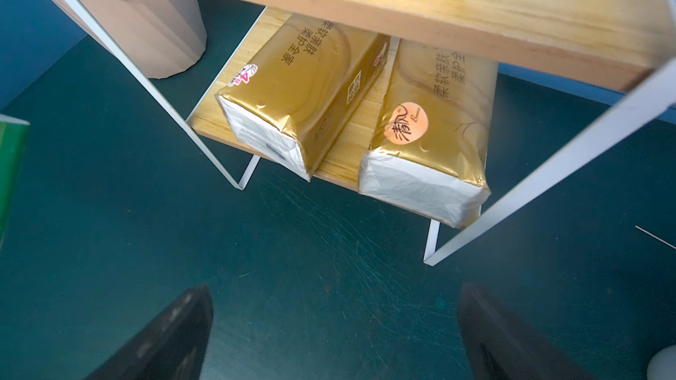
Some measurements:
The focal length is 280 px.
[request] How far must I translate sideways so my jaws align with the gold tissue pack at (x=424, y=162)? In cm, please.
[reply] right: 6 cm
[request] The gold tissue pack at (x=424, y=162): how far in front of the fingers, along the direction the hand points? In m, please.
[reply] 0.09 m
